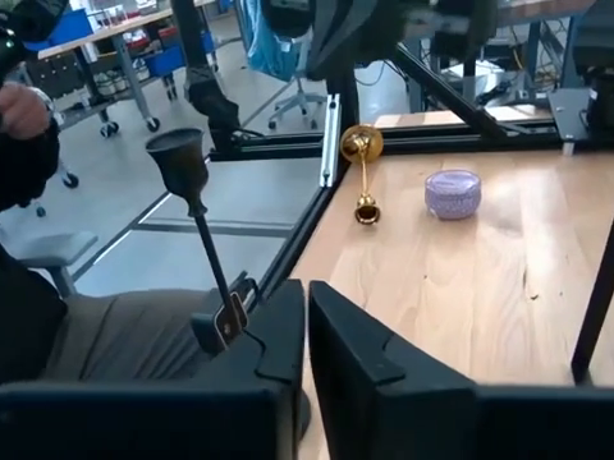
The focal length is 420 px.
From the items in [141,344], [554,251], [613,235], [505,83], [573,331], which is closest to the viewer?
[613,235]

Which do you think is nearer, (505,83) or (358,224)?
(358,224)

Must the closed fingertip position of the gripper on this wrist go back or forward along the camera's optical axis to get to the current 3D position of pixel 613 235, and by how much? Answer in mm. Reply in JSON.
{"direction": "forward", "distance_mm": 149}

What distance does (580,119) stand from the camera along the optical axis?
0.616m

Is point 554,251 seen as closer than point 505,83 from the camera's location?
Yes

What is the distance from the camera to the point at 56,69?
3.351 metres

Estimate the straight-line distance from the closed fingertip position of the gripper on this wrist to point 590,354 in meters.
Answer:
0.291

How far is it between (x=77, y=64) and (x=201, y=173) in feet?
13.267

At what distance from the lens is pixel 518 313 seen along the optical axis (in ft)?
1.228

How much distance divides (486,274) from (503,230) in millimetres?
77

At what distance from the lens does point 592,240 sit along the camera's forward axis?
17.16 inches

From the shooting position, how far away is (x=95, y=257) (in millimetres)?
2135

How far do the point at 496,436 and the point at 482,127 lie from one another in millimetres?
653

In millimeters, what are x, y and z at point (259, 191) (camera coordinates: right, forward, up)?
(-291, 2457, 232)

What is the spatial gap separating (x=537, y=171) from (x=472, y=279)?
23.4cm

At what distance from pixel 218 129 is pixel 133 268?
1438 mm

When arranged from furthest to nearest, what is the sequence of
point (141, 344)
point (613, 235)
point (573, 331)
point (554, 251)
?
point (141, 344)
point (554, 251)
point (573, 331)
point (613, 235)

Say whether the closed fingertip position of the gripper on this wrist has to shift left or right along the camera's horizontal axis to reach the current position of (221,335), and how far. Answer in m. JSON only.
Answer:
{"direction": "left", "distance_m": 0.075}

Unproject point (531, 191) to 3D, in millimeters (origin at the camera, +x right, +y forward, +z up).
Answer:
(270, 528, 47)

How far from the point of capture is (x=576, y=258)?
0.419m

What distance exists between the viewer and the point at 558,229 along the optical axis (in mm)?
459

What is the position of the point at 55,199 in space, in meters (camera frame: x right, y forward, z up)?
(-1.881, 2.934, 0.225)

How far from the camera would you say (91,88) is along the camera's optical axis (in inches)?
140.57

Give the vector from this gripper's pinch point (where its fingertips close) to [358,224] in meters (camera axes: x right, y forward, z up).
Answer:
(0.063, 0.426, 0.025)

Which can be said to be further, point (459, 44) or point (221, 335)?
point (221, 335)

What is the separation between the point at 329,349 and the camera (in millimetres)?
85
